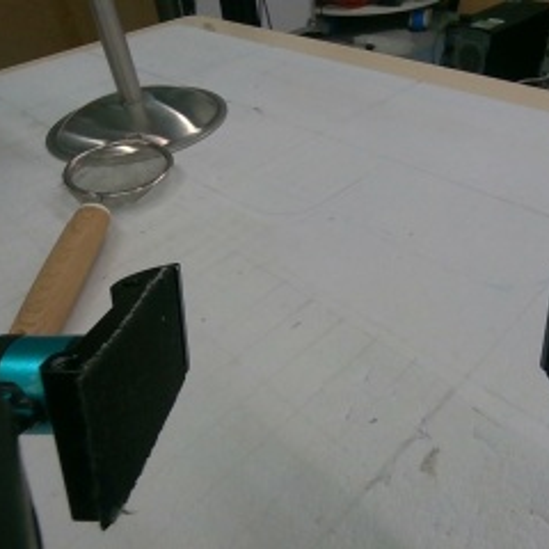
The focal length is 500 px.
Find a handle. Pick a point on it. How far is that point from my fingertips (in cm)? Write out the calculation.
Where the fingertips would meet: at (352, 303), depth ≈ 11.2 cm
Handle: at (58, 282), depth ≈ 23.8 cm
Ahead = object depth - fingertip depth = 23.8 - 11.2 = 12.6 cm
Right of the fingertips ≈ -13.1 cm
Down from the fingertips ≈ -0.2 cm
Straight-line distance = √(ahead² + right² + down²) = √(12.6² + (-13.1)² + (-0.2)²) = 18.2 cm
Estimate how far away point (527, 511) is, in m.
0.157
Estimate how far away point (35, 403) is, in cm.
7.0
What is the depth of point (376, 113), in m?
0.396
